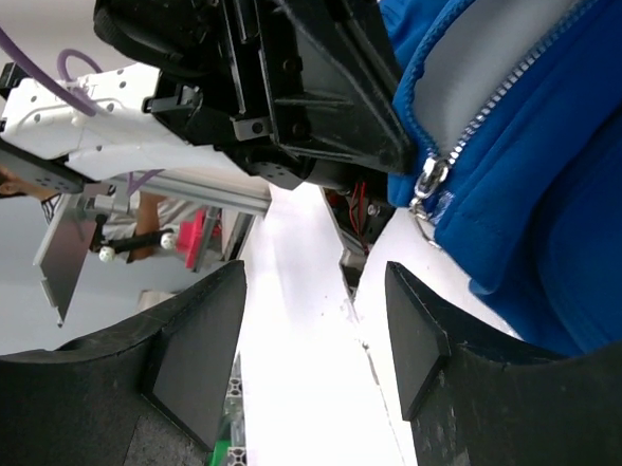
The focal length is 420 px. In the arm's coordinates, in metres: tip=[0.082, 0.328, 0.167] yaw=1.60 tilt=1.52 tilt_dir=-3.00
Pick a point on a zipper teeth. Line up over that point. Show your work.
Zipper teeth: at (526, 63)
Going straight down, the gripper lands at: (596, 331)
Offset right in the image ~ 0.079 m (as if seen from straight overhead; perspective puts the point's pixel left of the landing spot)
Offset up in the image ~ 0.044 m
Image right, in the arm's axes = (cos(yaw), sin(yaw)) = (cos(1.60), sin(1.60)) = (-0.029, 1.000)
Image up, in the arm's axes = (-sin(yaw), cos(yaw)) = (-1.000, -0.029)
Move = offset right * image right + offset up * image up = 0.079 * (-0.029, 1.000) + 0.044 * (-1.000, -0.029) = (-0.046, 0.078) m
New position = tip + move = (0.082, 0.328) + (-0.046, 0.078) = (0.036, 0.406) m
Distance to move = sqrt((-0.046)**2 + 0.078**2) = 0.091 m
Lined up to begin with (within 0.02 m)? 0.091 >= 0.02, so no
